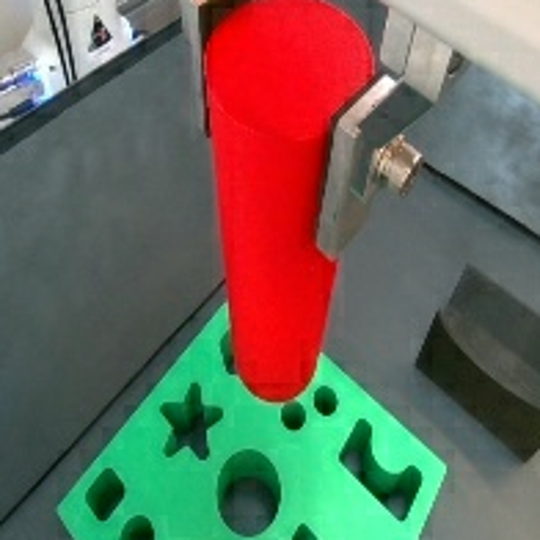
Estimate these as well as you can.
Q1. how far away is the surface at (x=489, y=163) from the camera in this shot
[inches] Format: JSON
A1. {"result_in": 23.0}

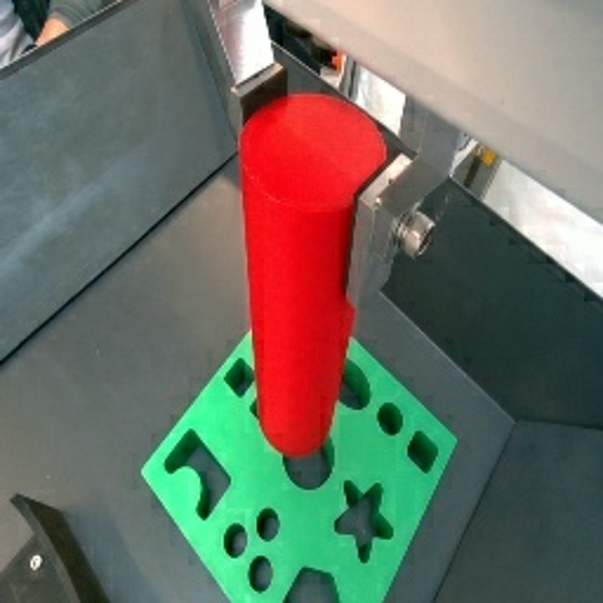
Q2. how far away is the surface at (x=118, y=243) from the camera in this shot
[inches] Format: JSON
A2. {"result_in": 20.2}

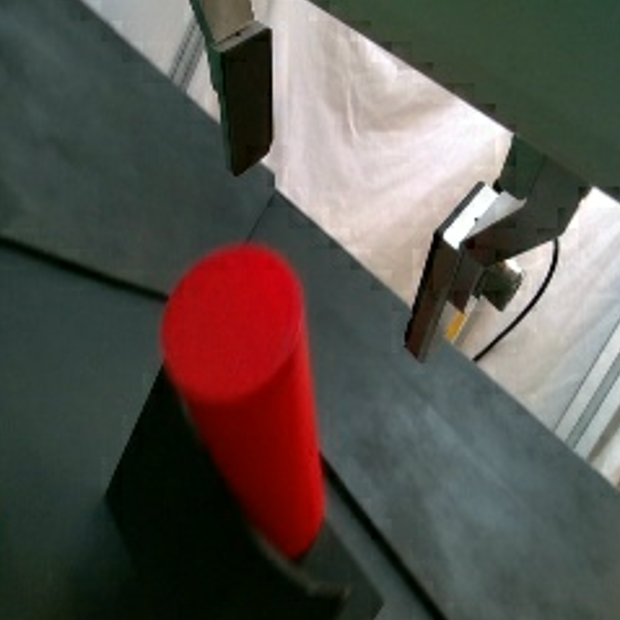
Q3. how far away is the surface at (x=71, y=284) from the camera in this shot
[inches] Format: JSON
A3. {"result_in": 13.8}

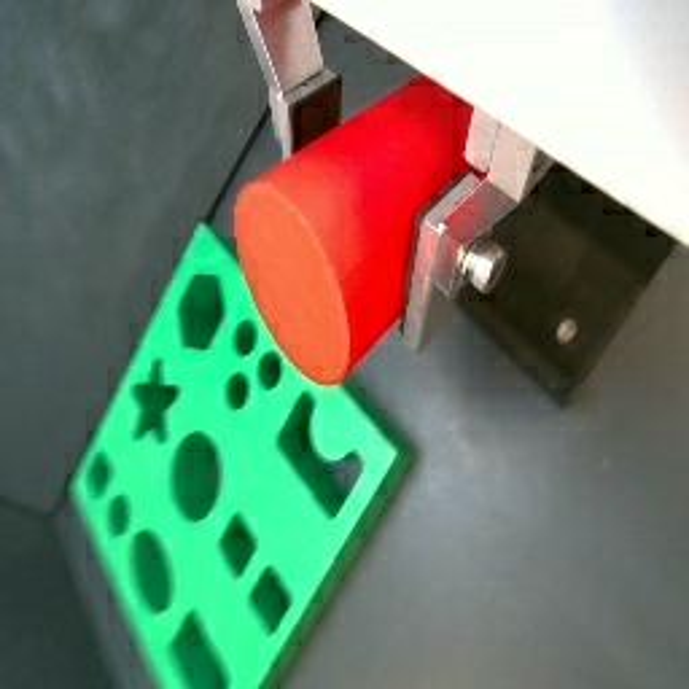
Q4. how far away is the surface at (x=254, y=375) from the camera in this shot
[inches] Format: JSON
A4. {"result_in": 12.7}

